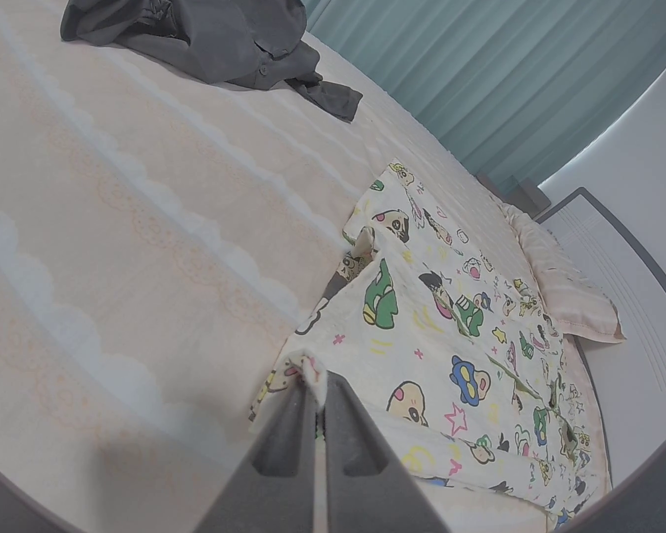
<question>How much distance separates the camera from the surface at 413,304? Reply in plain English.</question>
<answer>The camera sees the surface at 413,304 at a depth of 7.6 inches.</answer>
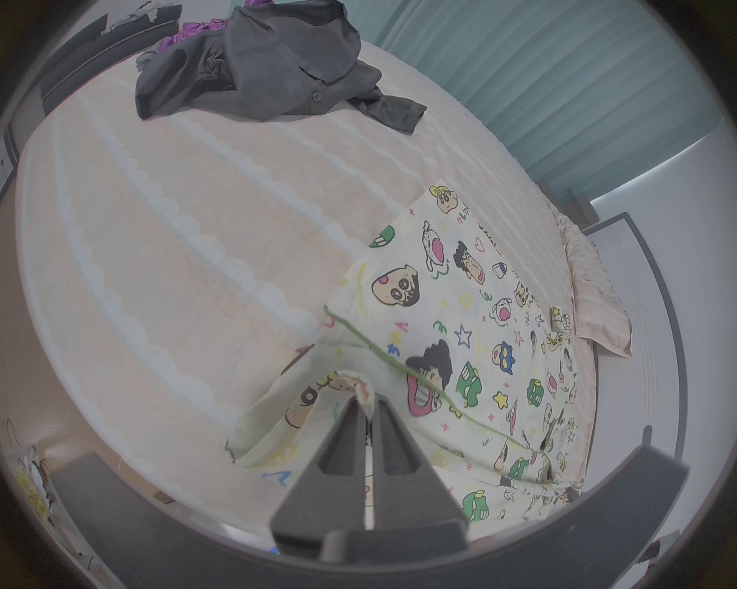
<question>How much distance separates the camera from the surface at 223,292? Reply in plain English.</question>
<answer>The camera sees the surface at 223,292 at a depth of 4.5 inches.</answer>
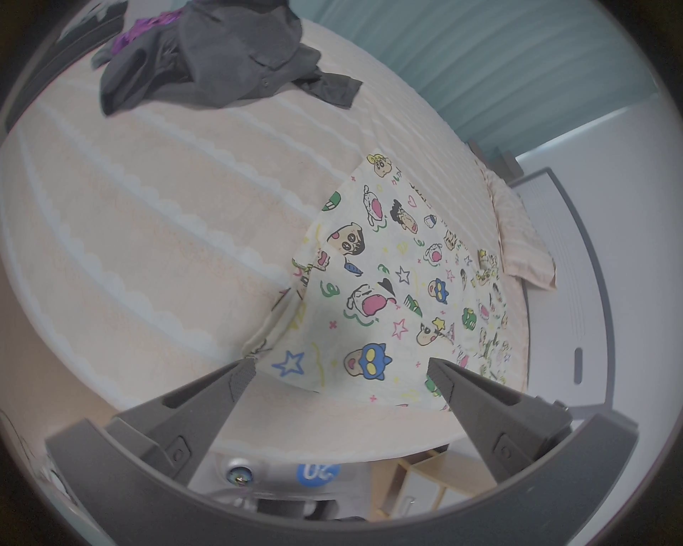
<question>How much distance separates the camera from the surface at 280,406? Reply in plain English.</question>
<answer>The camera sees the surface at 280,406 at a depth of 5.1 inches.</answer>
